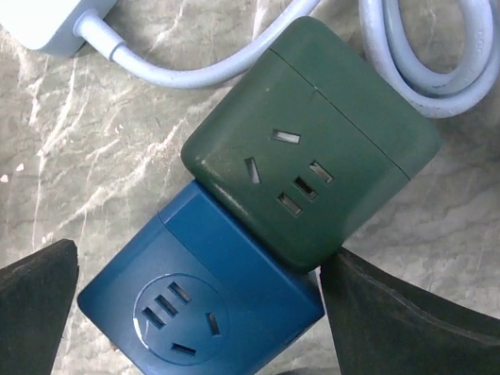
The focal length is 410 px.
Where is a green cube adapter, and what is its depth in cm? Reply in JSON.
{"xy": [311, 143], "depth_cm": 11.7}
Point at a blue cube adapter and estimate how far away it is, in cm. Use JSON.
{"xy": [200, 308], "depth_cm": 12.8}
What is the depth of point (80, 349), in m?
0.210
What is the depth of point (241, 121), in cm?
11.9
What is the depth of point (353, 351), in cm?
11.1
